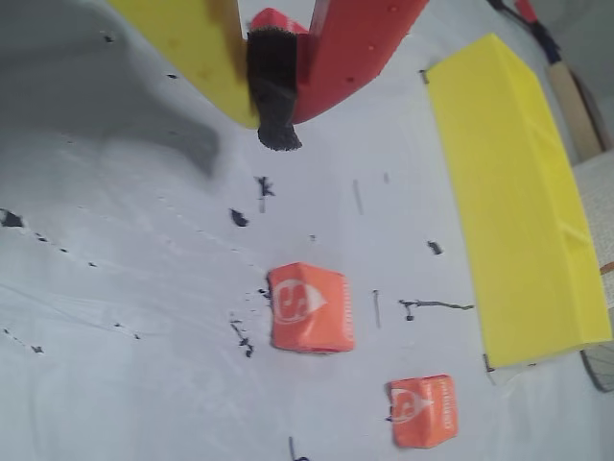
Operator: Looking at this photo, what's the depth of the point at (24, 228)? Roughly is fine.
Robot: Along the camera's viewing axis, the point at (24, 228) is 8 centimetres out.
